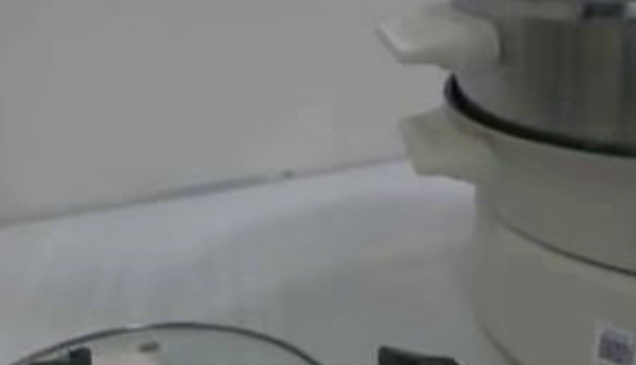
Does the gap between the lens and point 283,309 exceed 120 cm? no
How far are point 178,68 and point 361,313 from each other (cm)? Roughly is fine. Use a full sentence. The vector from point 178,68 to point 361,313 has a length of 33 cm.
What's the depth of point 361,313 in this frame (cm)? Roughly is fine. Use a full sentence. The z-distance from the camera to point 361,313 is 50 cm.
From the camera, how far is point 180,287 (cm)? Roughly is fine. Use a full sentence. From where the picture was taken, point 180,287 is about 56 cm away.
